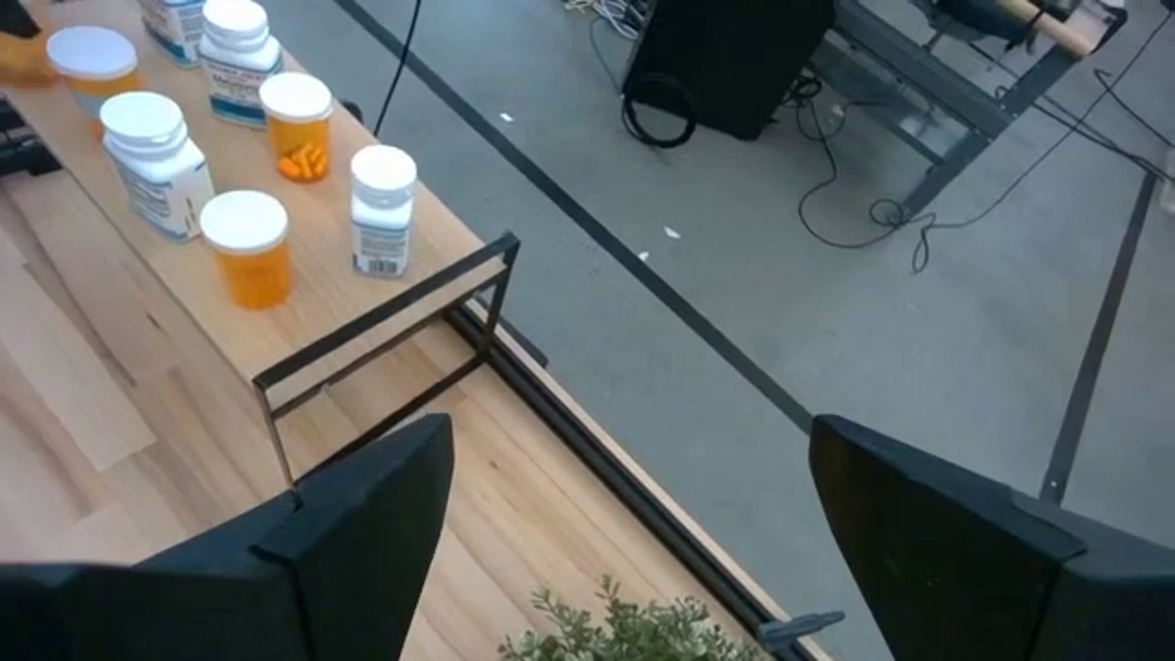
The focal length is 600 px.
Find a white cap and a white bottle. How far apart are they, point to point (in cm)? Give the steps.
White cap: pixel (243, 213), depth ~ 34.5 cm
White bottle: pixel (160, 164), depth ~ 34.9 cm
Gap across the image ~ 6.0 cm
Depth gap = 34.9 - 34.5 = 0.4 cm
Straight-line distance = sqrt(gap across the image**2 + depth gap**2) = sqrt(6.0**2 + 0.4**2) = 6.0 cm
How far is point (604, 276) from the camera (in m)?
1.86
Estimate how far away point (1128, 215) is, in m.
3.23
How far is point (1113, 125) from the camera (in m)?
3.61
